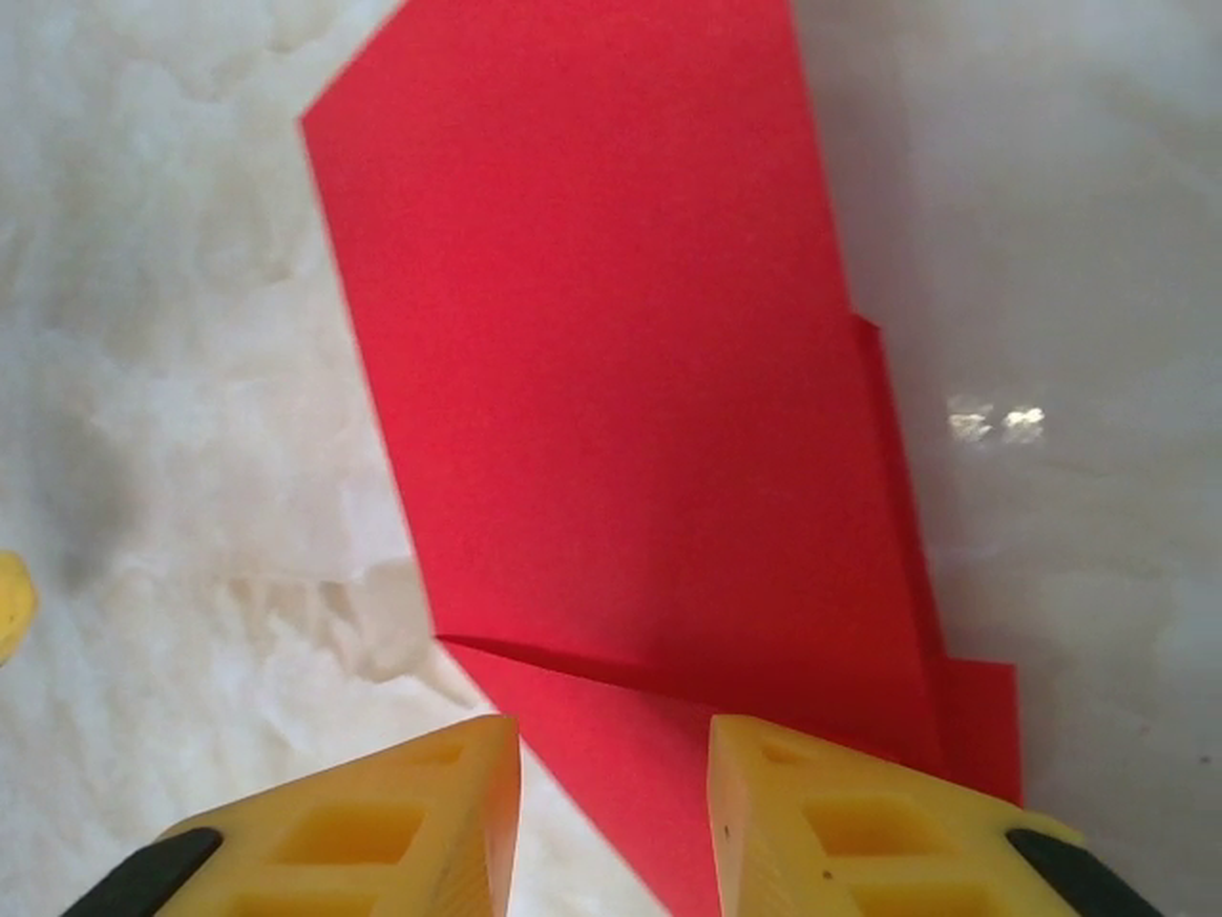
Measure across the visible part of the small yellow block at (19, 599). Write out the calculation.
Actual size ≈ 2.1 cm
Endpoints: (19, 558), (19, 646)
Size in the image = 646 - 558 = 88 px
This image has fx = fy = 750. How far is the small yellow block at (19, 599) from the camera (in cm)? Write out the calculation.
Depth = focal length * actual size / size in the image = 750 * 2.1 / 88 = 17.9 cm
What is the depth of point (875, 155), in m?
0.09
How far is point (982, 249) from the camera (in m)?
0.09
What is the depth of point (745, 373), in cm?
8.8
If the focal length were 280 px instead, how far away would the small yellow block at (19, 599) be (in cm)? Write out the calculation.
Depth = focal length * actual size / size in the image = 280 * 2.1 / 88 = 6.7 cm
